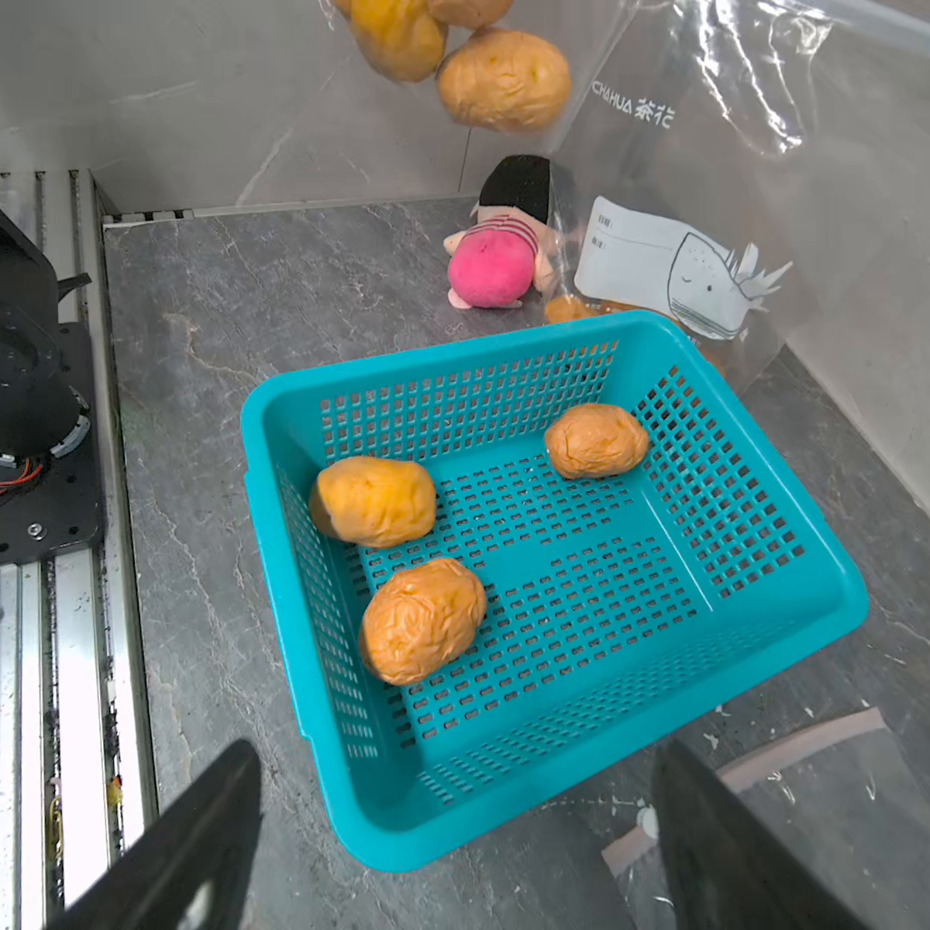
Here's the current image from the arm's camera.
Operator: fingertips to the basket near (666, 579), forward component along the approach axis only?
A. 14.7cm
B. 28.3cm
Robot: B
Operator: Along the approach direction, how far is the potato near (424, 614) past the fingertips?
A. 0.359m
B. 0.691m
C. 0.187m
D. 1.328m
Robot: C
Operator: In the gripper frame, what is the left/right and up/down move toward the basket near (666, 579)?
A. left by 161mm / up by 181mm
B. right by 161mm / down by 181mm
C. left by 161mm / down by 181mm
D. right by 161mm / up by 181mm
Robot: B
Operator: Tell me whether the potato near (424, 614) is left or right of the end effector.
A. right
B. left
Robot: B
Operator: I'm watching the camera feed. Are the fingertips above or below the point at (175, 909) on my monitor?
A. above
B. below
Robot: A
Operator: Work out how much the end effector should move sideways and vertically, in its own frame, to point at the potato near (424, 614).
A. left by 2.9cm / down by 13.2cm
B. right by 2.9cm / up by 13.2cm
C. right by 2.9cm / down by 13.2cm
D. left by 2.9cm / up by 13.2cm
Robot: A
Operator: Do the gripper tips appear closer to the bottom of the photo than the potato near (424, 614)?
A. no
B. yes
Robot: B
